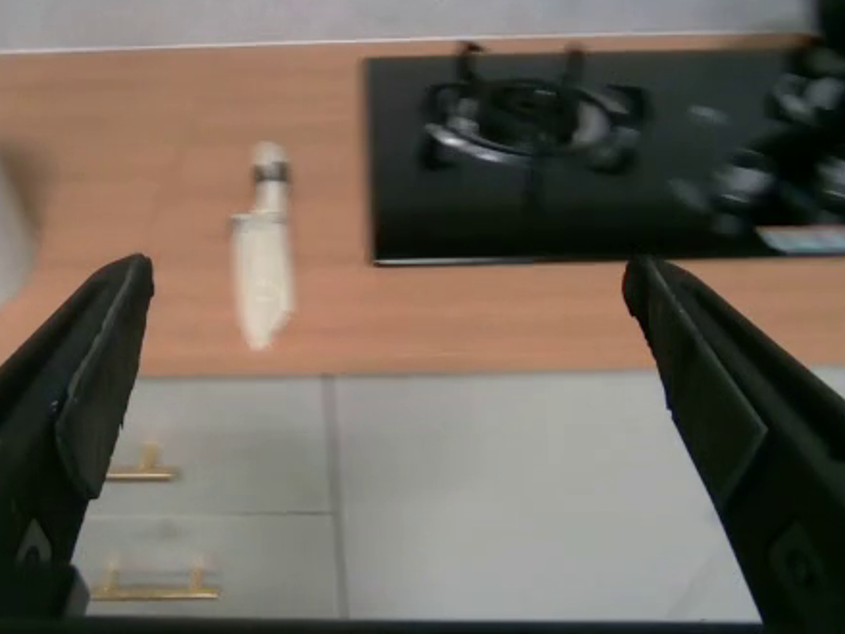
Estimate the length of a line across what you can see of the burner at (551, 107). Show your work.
True span ≈ 22.9 cm
Endpoints: (426, 101), (643, 113)
Span in the image = sqrt((643 - 426)^2 + (113 - 101)^2) = 217 px
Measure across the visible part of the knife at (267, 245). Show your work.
True span ≈ 4.4 cm
Endpoints: (233, 247), (287, 245)
Span in the image = sqrt((287 - 233)^2 + (247 - 245)^2) = 54 px
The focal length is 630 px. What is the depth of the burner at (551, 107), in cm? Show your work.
Distance from the camera = focal length * true span / span in the image = 630 * 22.9 / 217 = 66.5 cm
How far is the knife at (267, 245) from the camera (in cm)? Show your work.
Distance from the camera = focal length * true span / span in the image = 630 * 4.4 / 54 = 51.3 cm
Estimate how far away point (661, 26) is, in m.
0.86
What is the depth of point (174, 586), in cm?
73.0
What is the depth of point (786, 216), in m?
0.54
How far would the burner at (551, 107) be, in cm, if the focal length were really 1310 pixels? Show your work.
Distance from the camera = focal length * true span / span in the image = 1310 * 22.9 / 217 = 138.2 cm
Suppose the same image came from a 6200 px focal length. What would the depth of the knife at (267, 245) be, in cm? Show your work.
Distance from the camera = focal length * true span / span in the image = 6200 * 4.4 / 54 = 505.2 cm
